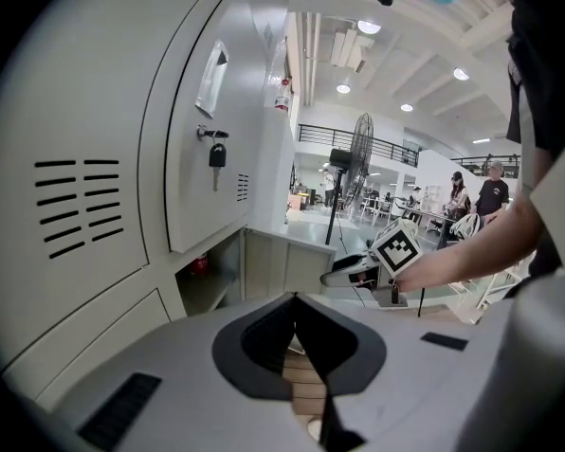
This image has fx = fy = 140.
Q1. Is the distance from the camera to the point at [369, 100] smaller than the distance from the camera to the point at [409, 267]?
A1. no

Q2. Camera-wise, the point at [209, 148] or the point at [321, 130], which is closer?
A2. point at [209, 148]

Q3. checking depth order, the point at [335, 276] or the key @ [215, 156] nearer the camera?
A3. key @ [215, 156]

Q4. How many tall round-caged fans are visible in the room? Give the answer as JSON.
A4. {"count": 1}

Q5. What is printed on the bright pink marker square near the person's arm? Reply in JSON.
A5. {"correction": "The marker square is not pink; it is black and white", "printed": "a blocky black-and-white pattern"}

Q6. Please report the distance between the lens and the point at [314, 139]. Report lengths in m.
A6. 4.89

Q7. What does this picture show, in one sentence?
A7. A wide-angle gripper view of pale metal lockers on the left, with a person's arm near a second device bearing a black-and-white marker, inside a large bright indoor space with people in the background.

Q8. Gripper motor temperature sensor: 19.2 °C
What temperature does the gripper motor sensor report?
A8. The gripper motor sensor reports 19.2 °C.

